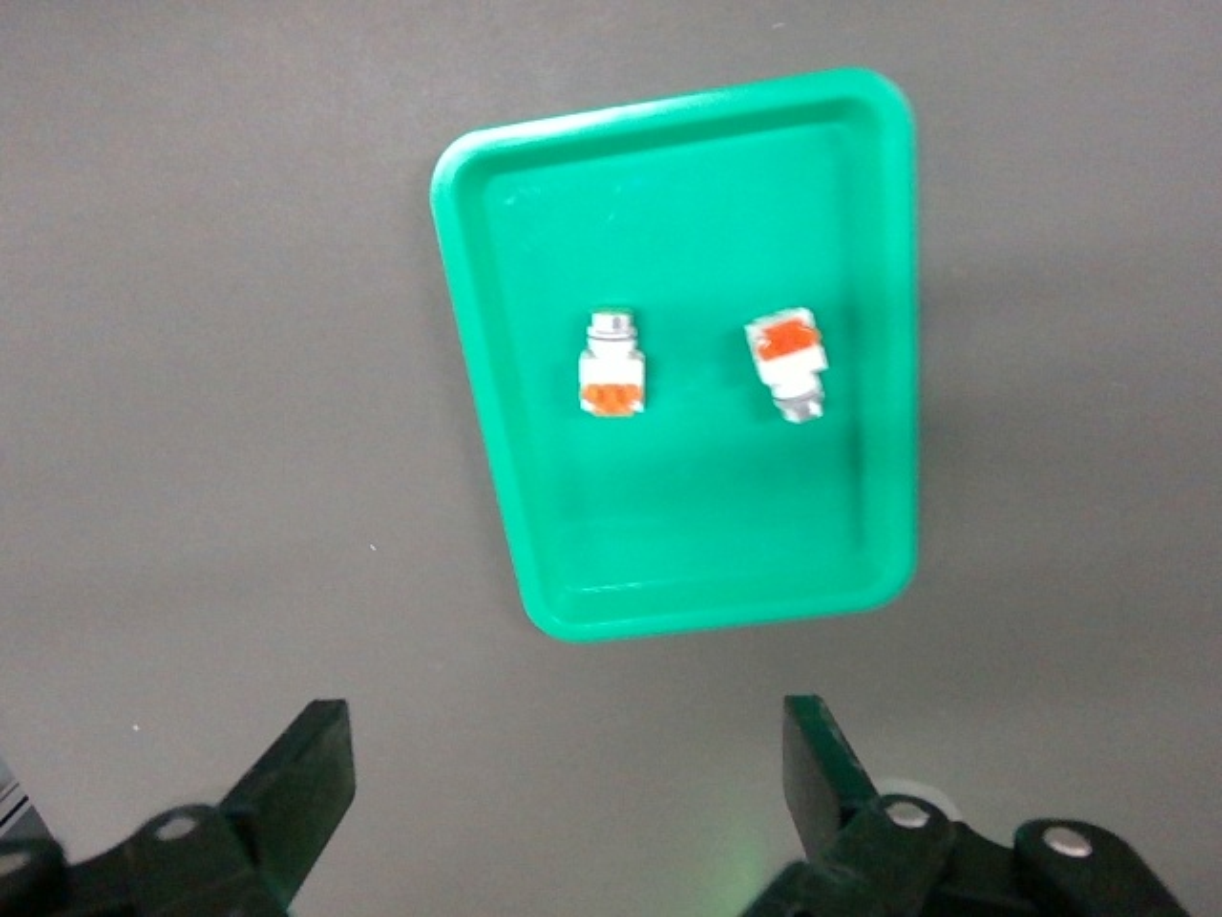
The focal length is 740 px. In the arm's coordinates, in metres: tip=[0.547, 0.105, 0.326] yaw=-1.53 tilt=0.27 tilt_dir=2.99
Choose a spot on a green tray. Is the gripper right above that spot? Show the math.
Green tray: pixel (707, 211)
Where the gripper would land: (624, 395)
Error right in the image: about 0.051 m
Error up in the image: about 0.104 m
Image right, in the arm's axes = (cos(yaw), sin(yaw)) = (cos(-1.53), sin(-1.53)) = (0.041, -0.999)
Image up, in the arm's axes = (-sin(yaw), cos(yaw)) = (0.999, 0.041)
Move = error right * image right + error up * image up = 0.051 * (0.041, -0.999) + 0.104 * (0.999, 0.041) = (0.106, -0.047) m
Target = tip + move = (0.547, 0.105) + (0.106, -0.047) = (0.653, 0.058) m
Length of the move = sqrt(0.106^2 + (-0.047)^2) = 0.116 m
Lined up (within 0.02 m)? 0.116 >= 0.02, so no
